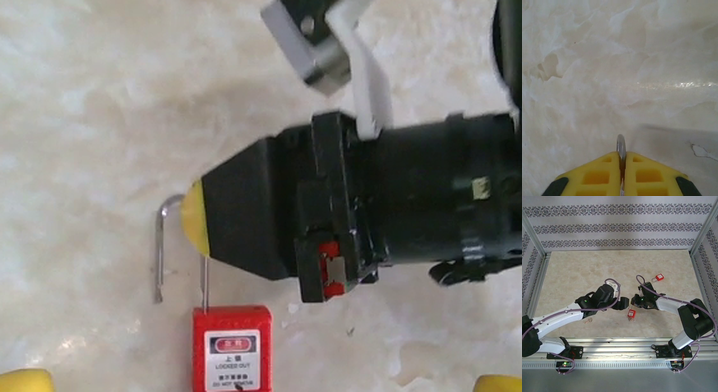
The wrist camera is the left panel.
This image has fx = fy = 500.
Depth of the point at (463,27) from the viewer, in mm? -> 478 mm.
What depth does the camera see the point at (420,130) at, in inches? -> The camera is 7.5 in from the point at (420,130).
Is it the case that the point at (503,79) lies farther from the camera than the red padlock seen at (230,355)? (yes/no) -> No.
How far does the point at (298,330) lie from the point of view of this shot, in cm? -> The depth is 29.8 cm.
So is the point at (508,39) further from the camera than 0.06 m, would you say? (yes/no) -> Yes.
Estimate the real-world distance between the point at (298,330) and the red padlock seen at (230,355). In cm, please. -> Around 6.0 cm, point to point.
